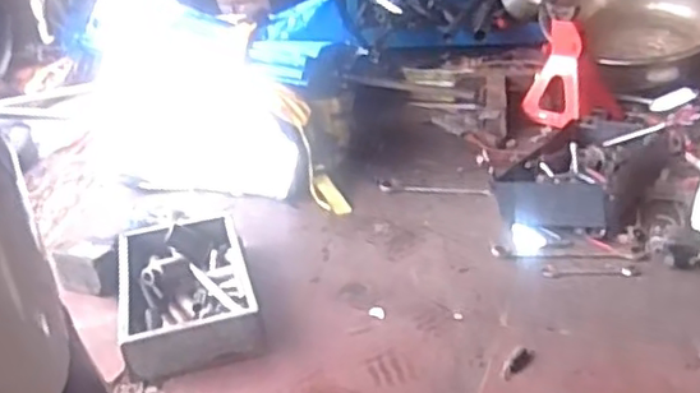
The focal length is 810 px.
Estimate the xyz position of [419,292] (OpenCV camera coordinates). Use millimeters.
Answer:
(110, 153, 1282)

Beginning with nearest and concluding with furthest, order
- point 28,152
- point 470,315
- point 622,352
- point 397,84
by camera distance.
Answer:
point 622,352 < point 470,315 < point 397,84 < point 28,152

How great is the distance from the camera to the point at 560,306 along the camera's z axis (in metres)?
1.209

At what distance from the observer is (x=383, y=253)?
1.408 meters

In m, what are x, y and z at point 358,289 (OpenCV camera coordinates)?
(0.013, 0.151, 1.315)

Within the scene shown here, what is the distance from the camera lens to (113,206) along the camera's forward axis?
1.692m

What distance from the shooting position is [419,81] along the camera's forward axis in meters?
2.076

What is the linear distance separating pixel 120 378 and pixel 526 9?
153.7 centimetres

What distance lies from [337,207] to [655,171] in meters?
0.608

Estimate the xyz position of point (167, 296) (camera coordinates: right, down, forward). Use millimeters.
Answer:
(-295, 162, 1306)

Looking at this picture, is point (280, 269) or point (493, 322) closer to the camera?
point (493, 322)

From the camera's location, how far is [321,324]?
124.3 cm

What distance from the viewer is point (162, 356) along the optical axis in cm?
113.8

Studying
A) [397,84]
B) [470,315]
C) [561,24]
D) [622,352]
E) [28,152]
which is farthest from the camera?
[28,152]

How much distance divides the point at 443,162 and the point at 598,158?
0.319m

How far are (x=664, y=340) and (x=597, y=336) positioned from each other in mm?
89

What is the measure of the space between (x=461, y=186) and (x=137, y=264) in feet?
2.072

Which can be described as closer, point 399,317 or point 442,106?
point 399,317

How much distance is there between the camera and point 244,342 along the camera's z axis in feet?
3.903

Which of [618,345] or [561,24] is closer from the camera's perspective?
[618,345]

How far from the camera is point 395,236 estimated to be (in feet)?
4.779

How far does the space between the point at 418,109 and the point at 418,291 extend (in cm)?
79.7

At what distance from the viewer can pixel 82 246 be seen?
1.388 meters
